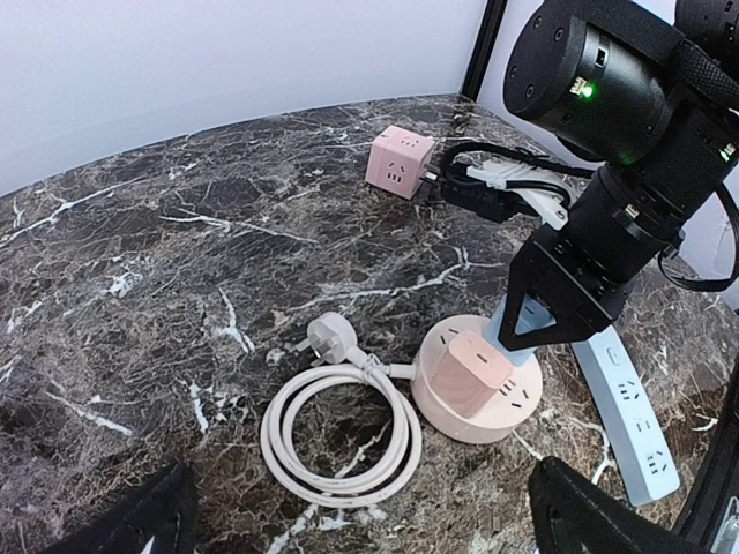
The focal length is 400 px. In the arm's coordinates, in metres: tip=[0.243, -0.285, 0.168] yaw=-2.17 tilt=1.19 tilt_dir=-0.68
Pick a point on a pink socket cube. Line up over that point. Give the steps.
Pink socket cube: pixel (401, 152)
Spot straight below the gripper: (321, 544)
Error right in the image ≈ 0.060 m
Error up in the image ≈ 0.363 m
Image right, in the arm's axes = (cos(yaw), sin(yaw)) = (cos(-2.17), sin(-2.17)) = (-0.564, -0.826)
Image up, in the arm's axes = (-sin(yaw), cos(yaw)) = (0.826, -0.564)
Move = error right × image right + error up × image up = 0.060 × (-0.564, -0.826) + 0.363 × (0.826, -0.564) = (0.266, -0.254) m
Goal = tip + move = (0.243, -0.285) + (0.266, -0.254) = (0.509, -0.539) m
Length of the move = √(0.266² + (-0.254)²) = 0.368 m
Lined up already (within 0.02 m)? 0.368 ≥ 0.02, so no
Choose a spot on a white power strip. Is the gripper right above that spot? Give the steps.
White power strip: pixel (642, 455)
Spot straight below the gripper: (321, 544)
Error right in the image ≈ 0.249 m
Error up in the image ≈ 0.038 m
Image right, in the arm's axes = (cos(yaw), sin(yaw)) = (cos(-2.17), sin(-2.17)) = (-0.564, -0.826)
Image up, in the arm's axes = (-sin(yaw), cos(yaw)) = (0.826, -0.564)
Move = error right × image right + error up × image up = 0.249 × (-0.564, -0.826) + 0.038 × (0.826, -0.564) = (-0.109, -0.227) m
Goal = tip + move = (0.243, -0.285) + (-0.109, -0.227) = (0.134, -0.512) m
Length of the move = √((-0.109)² + (-0.227)²) = 0.252 m
Lined up (within 0.02 m)? 0.252 ≥ 0.02, so no
